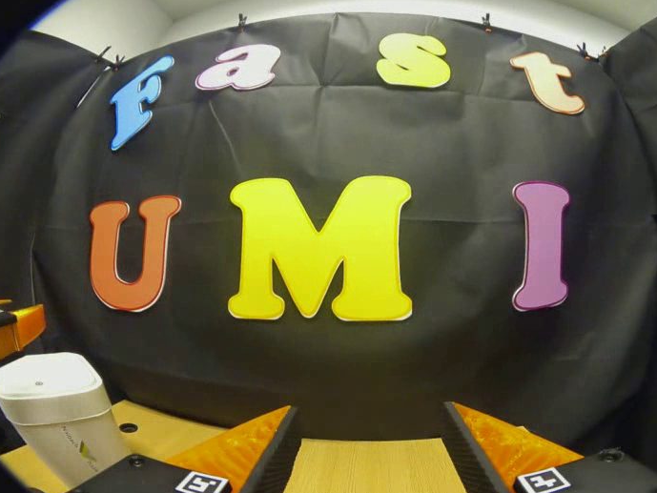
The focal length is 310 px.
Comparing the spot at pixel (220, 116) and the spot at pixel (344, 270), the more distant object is the spot at pixel (220, 116).
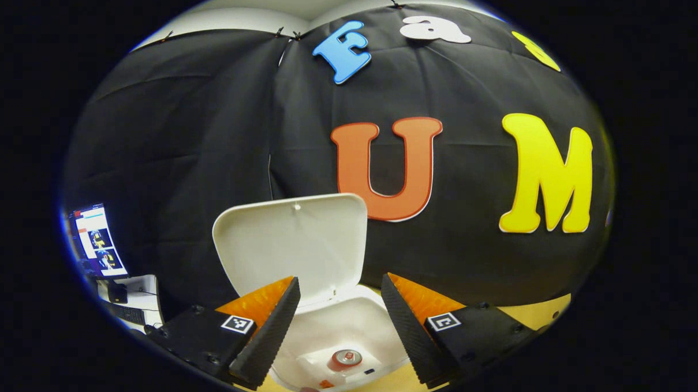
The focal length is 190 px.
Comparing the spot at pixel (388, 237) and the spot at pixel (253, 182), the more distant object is the spot at pixel (253, 182).
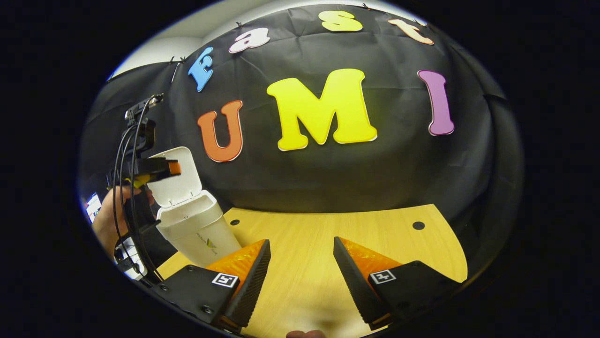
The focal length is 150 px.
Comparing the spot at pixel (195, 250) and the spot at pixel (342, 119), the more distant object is the spot at pixel (342, 119).
